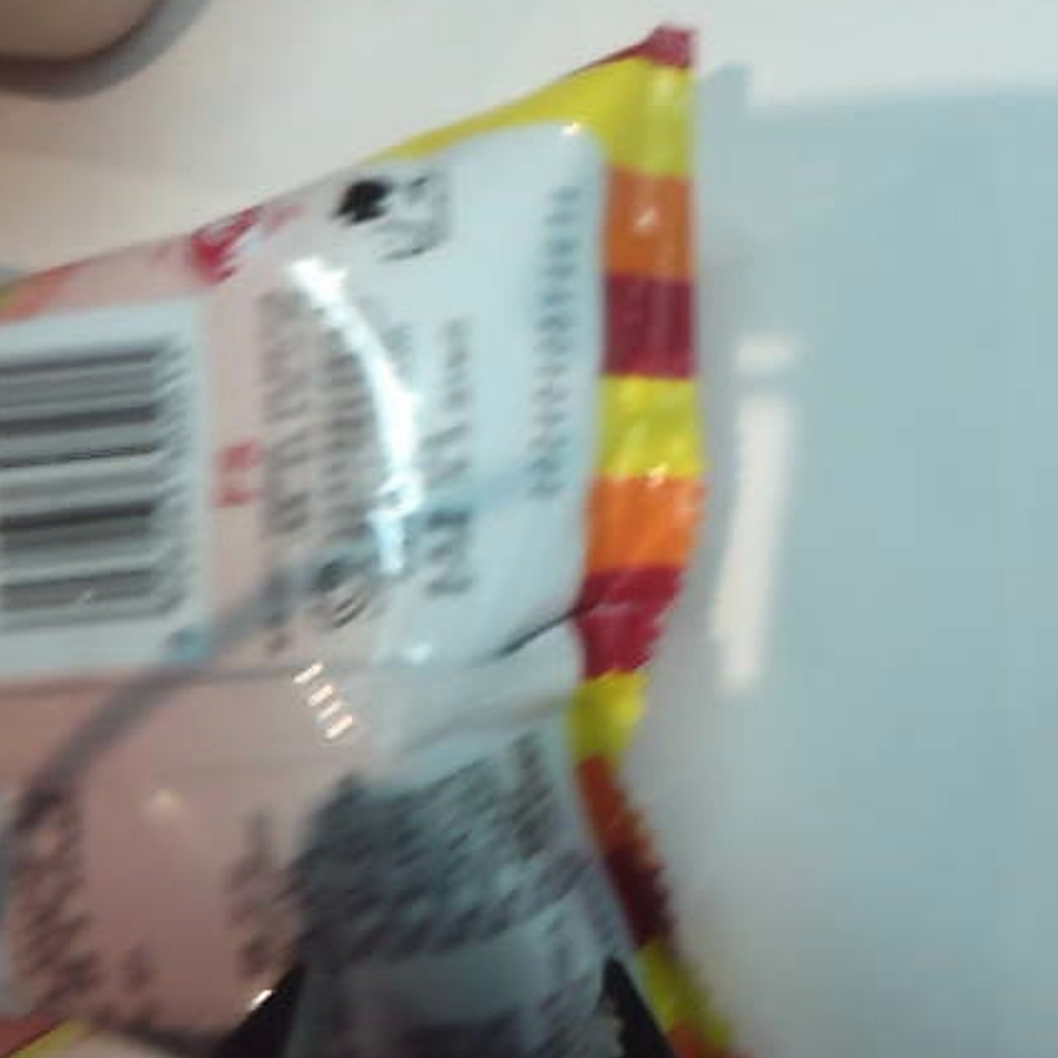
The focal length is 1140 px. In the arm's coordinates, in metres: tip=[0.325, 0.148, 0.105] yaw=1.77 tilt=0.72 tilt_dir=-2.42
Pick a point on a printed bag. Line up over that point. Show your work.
Printed bag: at (255, 576)
Spot straight below the gripper: (609, 900)
Gap right in the image ≈ -0.028 m
Gap up in the image ≈ 0.035 m
Image right, in the arm's axes = (cos(yaw), sin(yaw)) = (cos(1.77), sin(1.77)) = (-0.198, 0.980)
Image up, in the arm's axes = (-sin(yaw), cos(yaw)) = (-0.980, -0.198)
Move = gap right · image right + gap up · image up = -0.028 · (-0.198, 0.980) + 0.035 · (-0.980, -0.198) = (-0.029, -0.034) m
Target = tip + move = (0.325, 0.148) + (-0.029, -0.034) = (0.296, 0.114) m
Length of the move = √((-0.029)² + (-0.034)²) = 0.045 m
Lined up already (within 0.02 m)? 0.045 ≥ 0.02, so no
